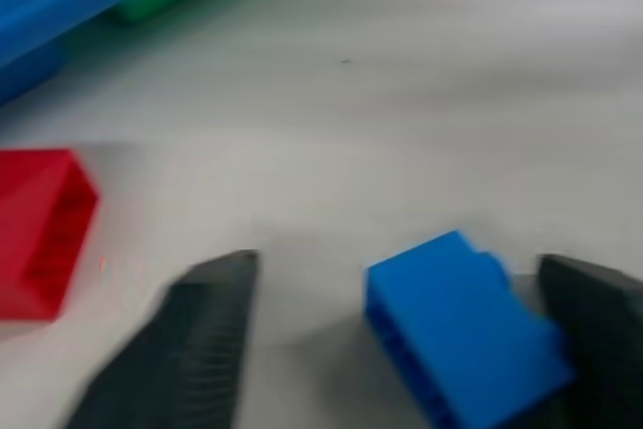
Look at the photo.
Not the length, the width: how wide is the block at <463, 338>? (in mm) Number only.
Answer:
25
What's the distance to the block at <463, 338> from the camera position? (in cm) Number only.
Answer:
8.8
